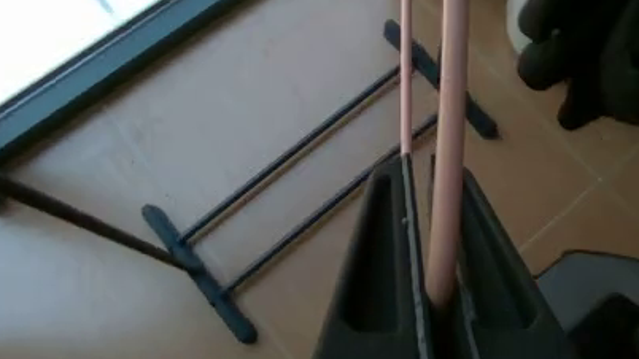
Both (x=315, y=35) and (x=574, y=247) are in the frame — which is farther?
(x=315, y=35)

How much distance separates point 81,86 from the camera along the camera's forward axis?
136.3 centimetres

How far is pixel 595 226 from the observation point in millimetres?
1121

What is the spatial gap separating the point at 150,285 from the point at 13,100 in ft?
1.94

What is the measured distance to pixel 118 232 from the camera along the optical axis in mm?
839

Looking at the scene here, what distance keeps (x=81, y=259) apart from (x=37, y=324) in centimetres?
16.8

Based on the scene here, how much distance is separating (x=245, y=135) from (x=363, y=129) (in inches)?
11.44

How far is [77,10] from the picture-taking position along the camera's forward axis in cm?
142.9

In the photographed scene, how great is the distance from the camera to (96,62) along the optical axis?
1383 millimetres

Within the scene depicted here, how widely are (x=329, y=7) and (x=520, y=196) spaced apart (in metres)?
0.71

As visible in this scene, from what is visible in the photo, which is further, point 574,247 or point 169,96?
point 169,96

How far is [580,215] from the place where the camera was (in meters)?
1.13

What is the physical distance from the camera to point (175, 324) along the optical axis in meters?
1.19

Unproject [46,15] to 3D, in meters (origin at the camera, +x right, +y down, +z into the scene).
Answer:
(-0.678, -0.413, 1.396)

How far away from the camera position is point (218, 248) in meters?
1.22

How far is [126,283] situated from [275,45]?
692 millimetres

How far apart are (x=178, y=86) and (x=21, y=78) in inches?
15.21

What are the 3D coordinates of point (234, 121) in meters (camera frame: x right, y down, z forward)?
(-0.205, -0.144, 1.325)

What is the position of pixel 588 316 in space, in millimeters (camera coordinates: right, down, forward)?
(494, 252, 883)

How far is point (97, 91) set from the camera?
1.38 meters
